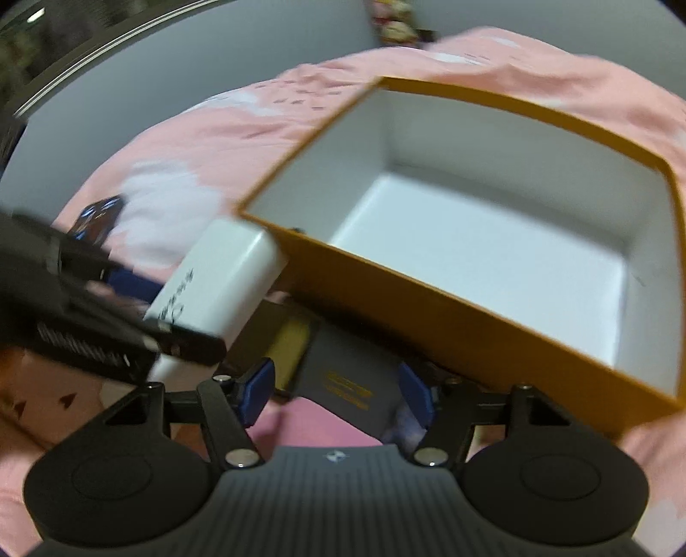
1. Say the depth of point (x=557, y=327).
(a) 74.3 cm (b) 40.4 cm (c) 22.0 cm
(c) 22.0 cm
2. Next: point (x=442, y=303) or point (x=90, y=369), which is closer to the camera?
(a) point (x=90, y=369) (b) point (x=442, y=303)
(a) point (x=90, y=369)
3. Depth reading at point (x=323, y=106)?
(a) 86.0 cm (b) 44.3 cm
(b) 44.3 cm
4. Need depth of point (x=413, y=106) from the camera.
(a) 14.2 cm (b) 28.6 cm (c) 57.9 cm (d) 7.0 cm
(b) 28.6 cm
